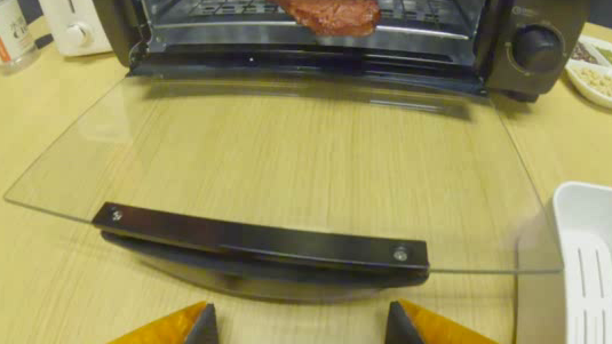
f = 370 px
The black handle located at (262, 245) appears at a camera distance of 128mm.
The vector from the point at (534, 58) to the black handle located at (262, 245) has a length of 212mm.
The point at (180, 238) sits 131mm from the camera.
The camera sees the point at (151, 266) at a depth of 168mm.
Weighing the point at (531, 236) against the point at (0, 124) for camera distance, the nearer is the point at (531, 236).
